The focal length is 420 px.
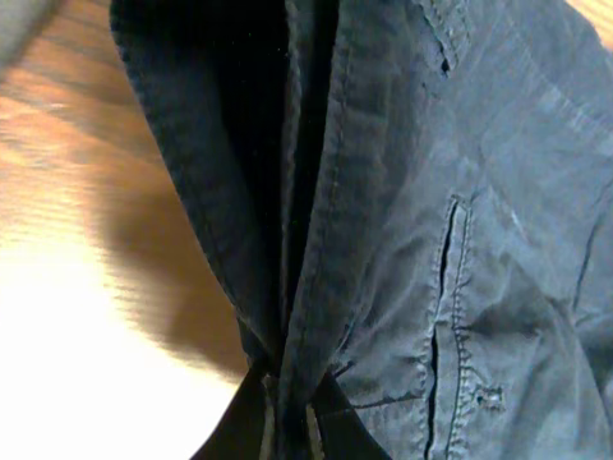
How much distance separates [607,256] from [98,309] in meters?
0.312

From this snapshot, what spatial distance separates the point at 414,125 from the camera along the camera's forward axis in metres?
0.207

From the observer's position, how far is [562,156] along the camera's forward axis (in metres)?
0.259

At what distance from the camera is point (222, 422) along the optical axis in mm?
65

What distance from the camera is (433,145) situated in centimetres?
21.6

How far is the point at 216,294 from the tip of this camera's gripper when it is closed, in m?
0.090

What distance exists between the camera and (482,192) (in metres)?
0.235

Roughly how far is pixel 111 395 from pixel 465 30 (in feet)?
0.781

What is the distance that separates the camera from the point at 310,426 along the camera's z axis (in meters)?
0.065

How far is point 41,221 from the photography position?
149 mm

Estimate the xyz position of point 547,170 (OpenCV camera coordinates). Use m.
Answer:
(0.146, -0.036, 0.257)

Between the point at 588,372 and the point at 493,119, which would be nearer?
the point at 493,119

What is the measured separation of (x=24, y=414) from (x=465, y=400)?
213 millimetres

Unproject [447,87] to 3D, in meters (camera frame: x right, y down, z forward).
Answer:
(0.073, -0.073, 0.216)

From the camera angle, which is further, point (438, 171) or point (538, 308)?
point (538, 308)

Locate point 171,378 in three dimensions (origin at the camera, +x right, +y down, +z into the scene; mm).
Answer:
(-58, 64, 175)

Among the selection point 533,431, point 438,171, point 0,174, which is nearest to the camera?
point 0,174

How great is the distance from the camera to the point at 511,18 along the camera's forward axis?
0.221m

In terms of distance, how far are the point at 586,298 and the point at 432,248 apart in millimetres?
139

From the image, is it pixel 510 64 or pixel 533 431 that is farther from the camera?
pixel 533 431

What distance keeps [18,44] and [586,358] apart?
350 millimetres

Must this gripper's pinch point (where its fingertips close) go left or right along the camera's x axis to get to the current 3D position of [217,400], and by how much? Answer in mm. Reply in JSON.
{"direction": "left", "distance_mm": 35}

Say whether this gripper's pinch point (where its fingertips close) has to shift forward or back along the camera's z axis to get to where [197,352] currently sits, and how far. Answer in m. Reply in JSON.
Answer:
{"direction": "forward", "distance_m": 0.083}

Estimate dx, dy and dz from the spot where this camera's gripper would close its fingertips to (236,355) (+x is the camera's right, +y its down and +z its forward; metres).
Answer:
(-0.027, 0.023, 0.090)

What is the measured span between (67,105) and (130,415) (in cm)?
12.6

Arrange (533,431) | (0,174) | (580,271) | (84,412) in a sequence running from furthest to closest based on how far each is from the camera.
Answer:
(580,271), (533,431), (84,412), (0,174)

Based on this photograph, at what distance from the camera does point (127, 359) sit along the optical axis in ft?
0.547
